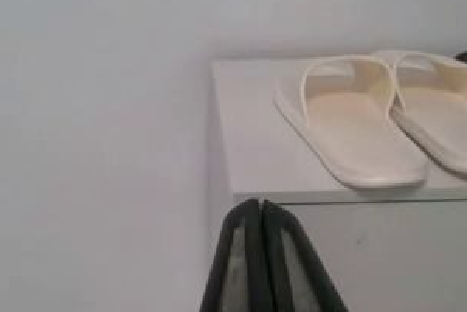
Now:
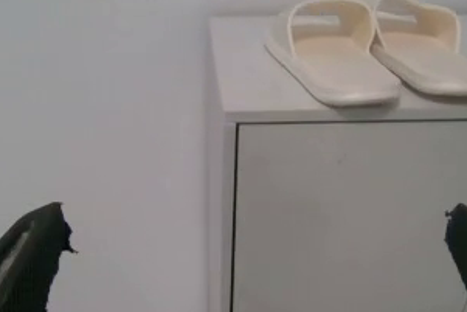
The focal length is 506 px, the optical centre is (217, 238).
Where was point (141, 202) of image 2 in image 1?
[140, 245]
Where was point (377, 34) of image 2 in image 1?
[397, 96]
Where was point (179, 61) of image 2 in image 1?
[180, 103]
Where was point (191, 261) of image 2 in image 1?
[192, 303]
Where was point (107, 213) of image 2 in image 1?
[104, 256]
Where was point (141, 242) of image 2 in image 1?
[140, 285]
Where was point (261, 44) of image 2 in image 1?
[270, 97]
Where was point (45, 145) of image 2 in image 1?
[38, 188]
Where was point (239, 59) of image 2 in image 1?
[248, 119]
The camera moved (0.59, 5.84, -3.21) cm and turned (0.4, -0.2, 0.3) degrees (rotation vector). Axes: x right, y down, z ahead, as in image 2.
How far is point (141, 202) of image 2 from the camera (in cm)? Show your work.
In image 1: (140, 245)
Lens distortion: small
Without the rotation = (140, 245) rotated by (-0.4, 0.2, -0.3) degrees = (142, 249)
Shift in y = 249 − 202 = 47 px
Pixels from centre = 249 − 238 = 11 px
Depth = (focal length × move down − pixels from centre × move ahead) / shift = (506 × 5.84 − 11 × (-3.21)) / 47 = (2955.04 − (-35.31)) / 47 = 2990.35 / 47 = 63.6 cm
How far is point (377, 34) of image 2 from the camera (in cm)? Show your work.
In image 1: (397, 96)
Lens distortion: small
Without the rotation = (397, 96) rotated by (-0.4, 0.2, -0.3) degrees = (398, 99)
Shift in y = 99 − 34 = 65 px
Pixels from centre = 99 − 238 = -139 px
Depth = (focal length × move down − pixels from centre × move ahead) / shift = (506 × 5.84 − (-139) × (-3.21)) / 65 = (2955.04 − 446.19) / 65 = 2508.85 / 65 = 38.6 cm
